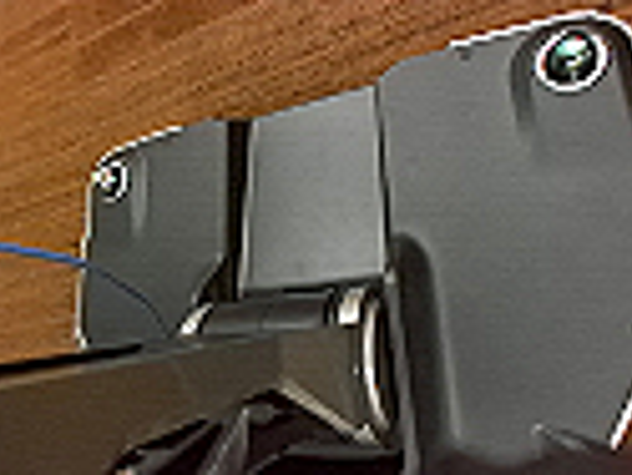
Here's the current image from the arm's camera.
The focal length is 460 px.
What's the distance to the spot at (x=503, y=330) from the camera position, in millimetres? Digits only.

383

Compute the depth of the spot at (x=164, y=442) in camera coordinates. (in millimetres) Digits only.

196

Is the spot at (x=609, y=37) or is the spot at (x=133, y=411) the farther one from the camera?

spot at (x=609, y=37)

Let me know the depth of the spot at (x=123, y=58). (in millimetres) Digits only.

982

